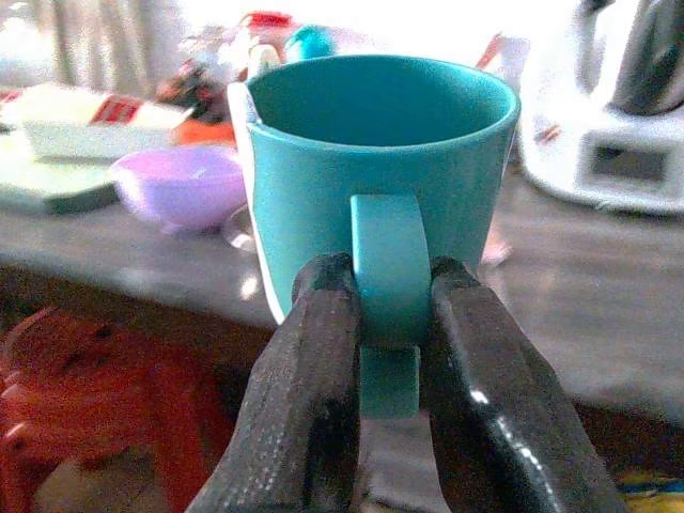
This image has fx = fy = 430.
Q: Give the depth of the teal mug near (374, 182) relative to the camera. Answer in centimetres. Number only.
A: 9.5
Q: Give the depth of point (197, 249) relative to the camera. Answer in centimetres. Number only.
A: 40.7
Q: Give the depth of point (527, 244) relative to the camera. Answer in centimetres. Number only.
A: 47.2
